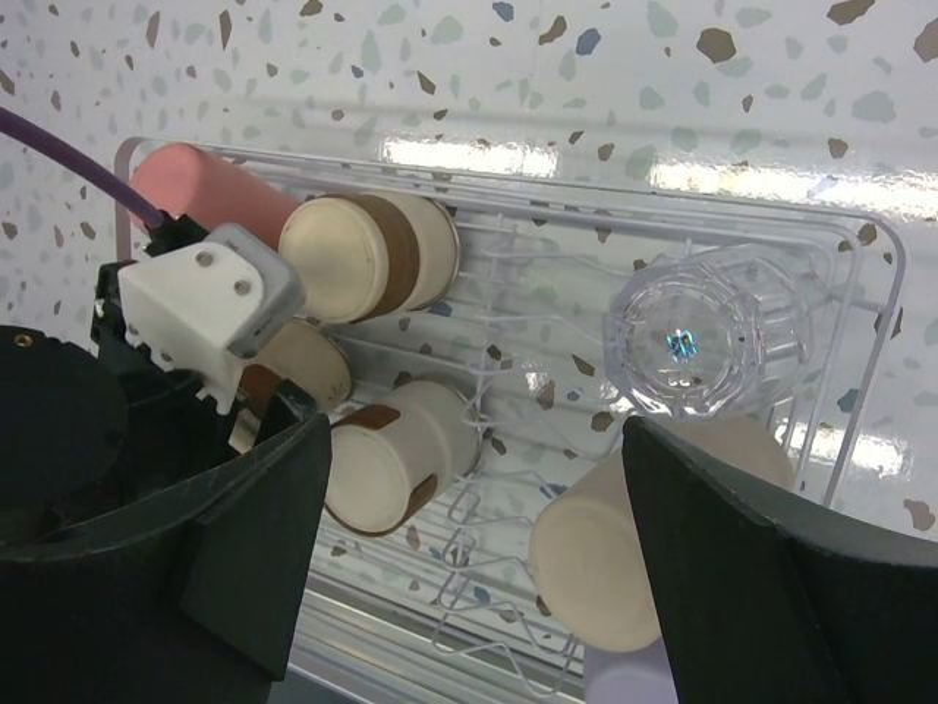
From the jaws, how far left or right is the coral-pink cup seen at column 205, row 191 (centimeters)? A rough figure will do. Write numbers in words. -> left: fifteen centimetres
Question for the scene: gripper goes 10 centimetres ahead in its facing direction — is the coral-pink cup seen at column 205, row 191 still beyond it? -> yes
